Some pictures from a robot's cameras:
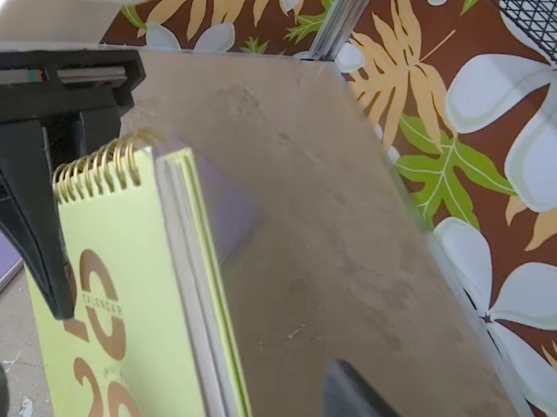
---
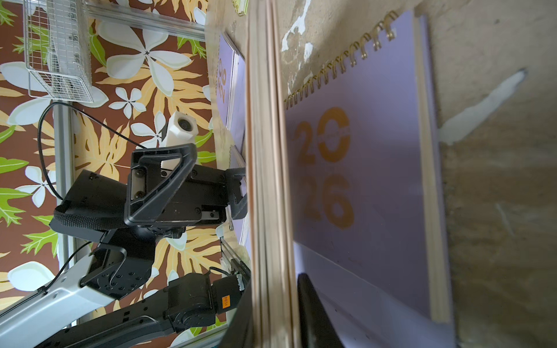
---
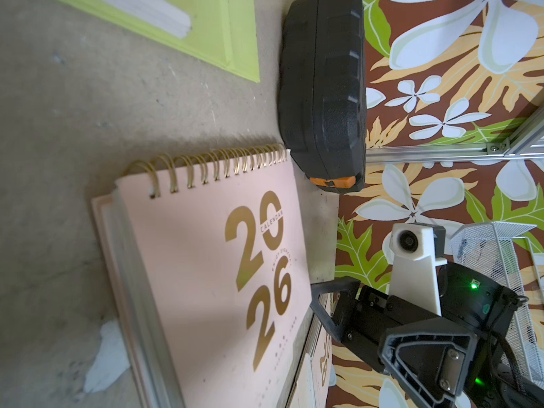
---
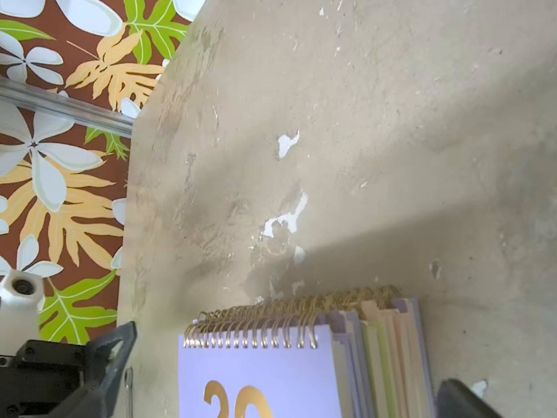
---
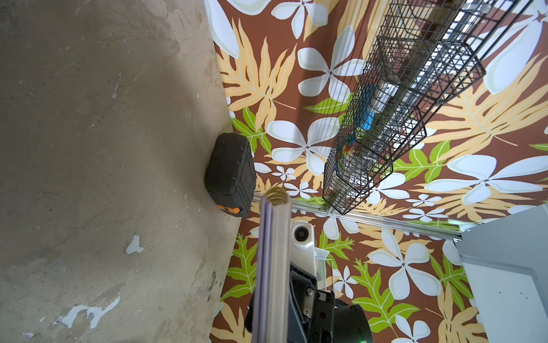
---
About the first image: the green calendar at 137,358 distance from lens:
12.9 centimetres
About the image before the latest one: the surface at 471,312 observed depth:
17.0 centimetres
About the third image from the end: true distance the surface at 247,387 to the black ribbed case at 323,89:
18.7 centimetres
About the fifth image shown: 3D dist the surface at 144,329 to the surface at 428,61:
57.8 centimetres
